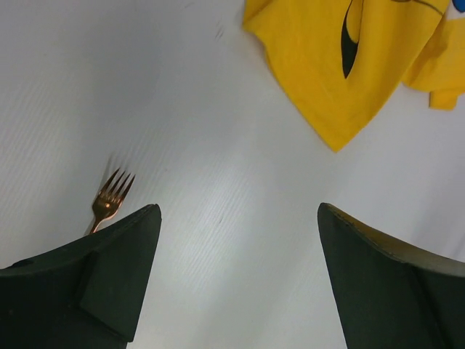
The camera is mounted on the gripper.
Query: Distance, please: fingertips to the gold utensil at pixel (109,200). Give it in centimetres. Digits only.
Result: 18.0
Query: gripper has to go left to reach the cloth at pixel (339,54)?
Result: No
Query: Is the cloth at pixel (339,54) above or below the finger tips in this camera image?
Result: Above
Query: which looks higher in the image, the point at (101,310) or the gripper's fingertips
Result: The gripper's fingertips
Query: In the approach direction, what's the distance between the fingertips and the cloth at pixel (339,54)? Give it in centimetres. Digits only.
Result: 23.6
